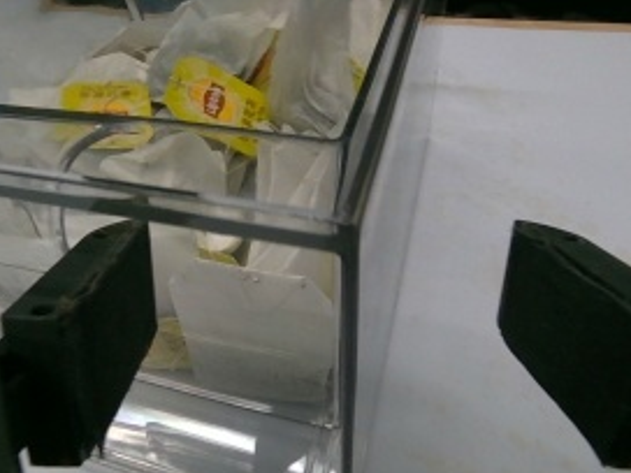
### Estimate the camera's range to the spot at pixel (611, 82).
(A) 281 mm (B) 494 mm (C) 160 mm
(A) 281 mm

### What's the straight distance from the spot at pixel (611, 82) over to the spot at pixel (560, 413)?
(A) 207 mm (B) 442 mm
(A) 207 mm

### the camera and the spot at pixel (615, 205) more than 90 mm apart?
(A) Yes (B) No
(A) Yes

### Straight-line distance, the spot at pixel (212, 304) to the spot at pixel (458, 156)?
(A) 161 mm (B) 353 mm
(A) 161 mm

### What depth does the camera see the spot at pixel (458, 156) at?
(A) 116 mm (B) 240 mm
(B) 240 mm

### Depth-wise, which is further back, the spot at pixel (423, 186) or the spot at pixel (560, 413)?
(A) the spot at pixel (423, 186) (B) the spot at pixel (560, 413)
(A) the spot at pixel (423, 186)

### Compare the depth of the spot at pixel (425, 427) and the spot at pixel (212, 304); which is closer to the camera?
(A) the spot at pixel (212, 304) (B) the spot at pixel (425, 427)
(A) the spot at pixel (212, 304)

